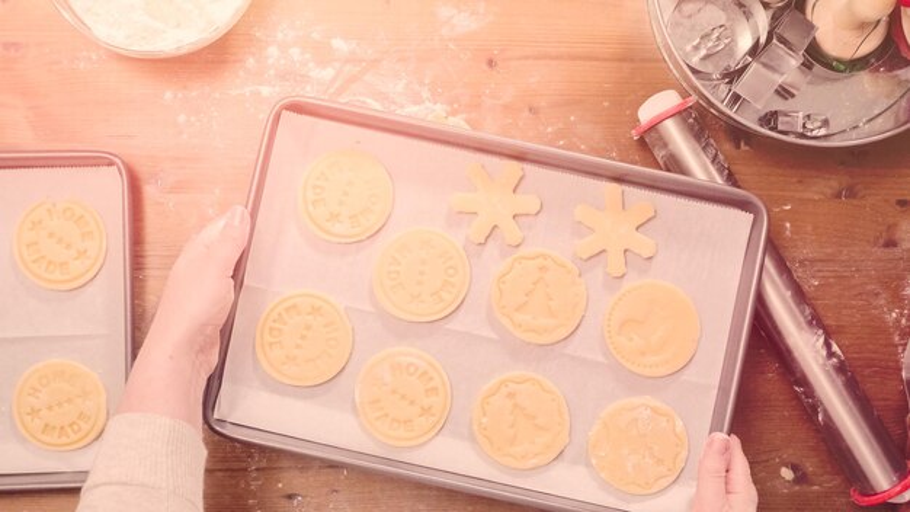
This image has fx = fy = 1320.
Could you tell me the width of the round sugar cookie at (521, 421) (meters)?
0.076 m
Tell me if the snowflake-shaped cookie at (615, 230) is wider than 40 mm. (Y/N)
Y
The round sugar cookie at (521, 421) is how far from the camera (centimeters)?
101.5 cm
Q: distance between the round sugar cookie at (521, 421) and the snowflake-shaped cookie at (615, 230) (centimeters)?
16.4 cm
